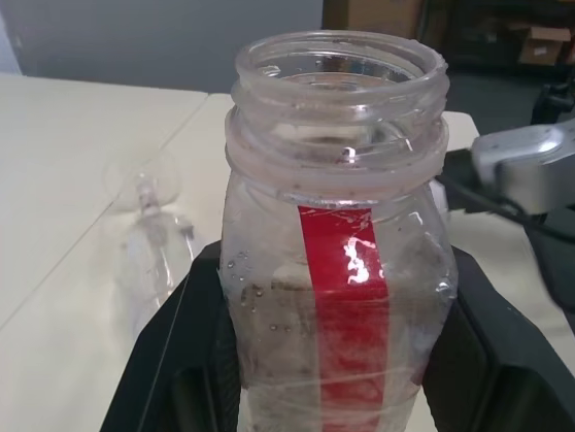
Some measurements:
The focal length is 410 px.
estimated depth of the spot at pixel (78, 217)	38 centimeters
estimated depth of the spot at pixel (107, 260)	34 centimeters
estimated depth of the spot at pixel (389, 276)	6 centimeters
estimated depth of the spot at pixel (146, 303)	30 centimeters
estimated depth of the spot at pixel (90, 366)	26 centimeters
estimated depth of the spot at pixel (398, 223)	7 centimeters
